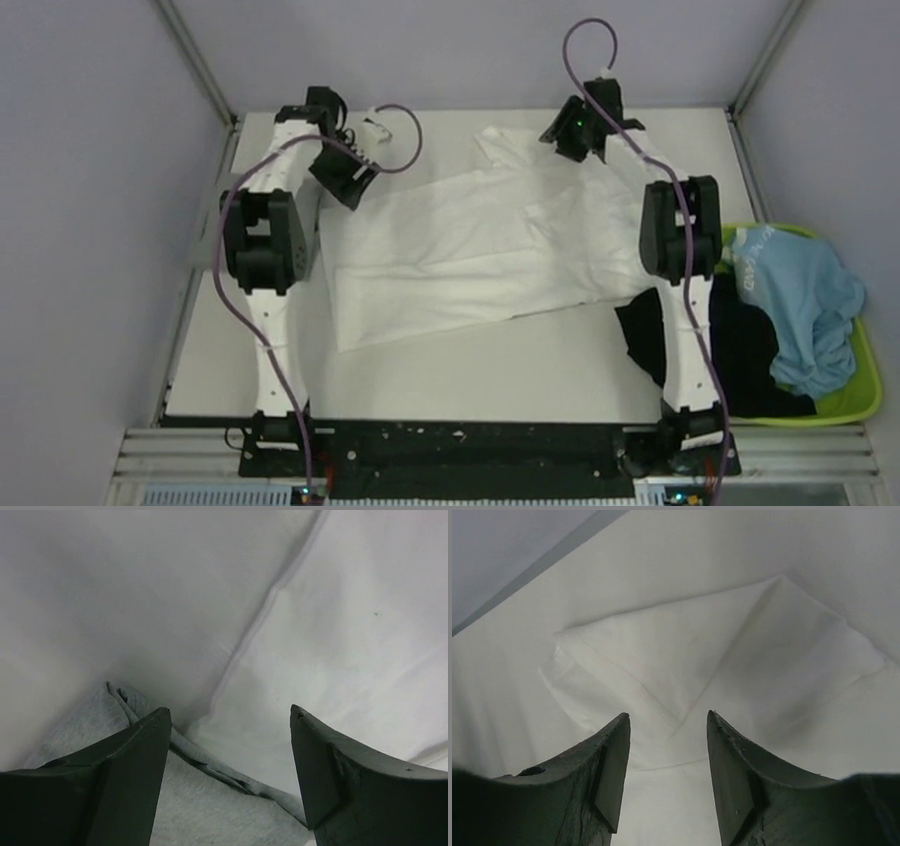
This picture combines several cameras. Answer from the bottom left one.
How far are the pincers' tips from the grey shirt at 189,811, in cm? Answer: roughly 10.4 centimeters
